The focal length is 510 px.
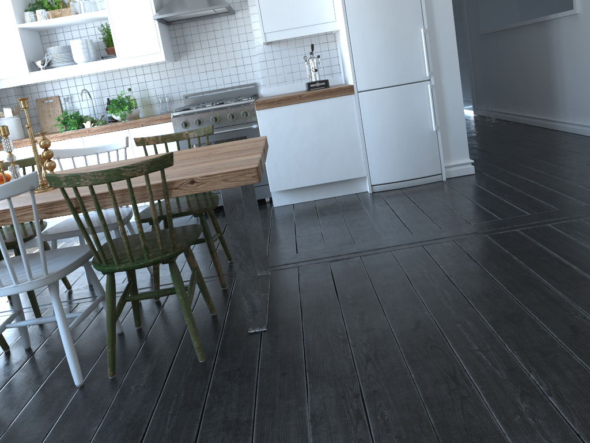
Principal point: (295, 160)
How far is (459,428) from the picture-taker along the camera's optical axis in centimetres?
140

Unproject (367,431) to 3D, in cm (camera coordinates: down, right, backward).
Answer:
(77, 21, -145)

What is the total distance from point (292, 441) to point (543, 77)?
5176 millimetres

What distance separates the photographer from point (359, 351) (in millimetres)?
1856

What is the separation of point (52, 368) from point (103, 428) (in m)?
0.60

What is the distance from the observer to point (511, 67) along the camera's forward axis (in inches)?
246

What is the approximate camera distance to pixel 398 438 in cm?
140

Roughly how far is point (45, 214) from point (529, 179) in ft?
10.6

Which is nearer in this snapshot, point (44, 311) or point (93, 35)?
point (44, 311)

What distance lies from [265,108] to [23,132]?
92.9 inches

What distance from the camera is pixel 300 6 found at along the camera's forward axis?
13.6 feet

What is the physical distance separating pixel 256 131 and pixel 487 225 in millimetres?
2010

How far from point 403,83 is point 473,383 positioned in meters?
2.70

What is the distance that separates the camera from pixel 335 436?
1.45 m

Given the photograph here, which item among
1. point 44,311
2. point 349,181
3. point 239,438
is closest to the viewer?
point 239,438

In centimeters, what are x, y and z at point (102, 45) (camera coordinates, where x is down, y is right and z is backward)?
(-106, -178, -468)

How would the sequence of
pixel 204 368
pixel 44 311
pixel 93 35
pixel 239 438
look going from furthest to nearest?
pixel 93 35 > pixel 44 311 > pixel 204 368 > pixel 239 438

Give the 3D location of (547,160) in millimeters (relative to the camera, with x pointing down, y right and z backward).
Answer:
(-7, 2088, -4193)

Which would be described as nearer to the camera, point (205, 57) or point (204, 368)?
point (204, 368)

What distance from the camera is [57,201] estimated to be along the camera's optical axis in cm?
187

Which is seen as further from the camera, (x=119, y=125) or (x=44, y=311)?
(x=119, y=125)

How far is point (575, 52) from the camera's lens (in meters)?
4.83

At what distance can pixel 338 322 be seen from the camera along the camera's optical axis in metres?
2.10
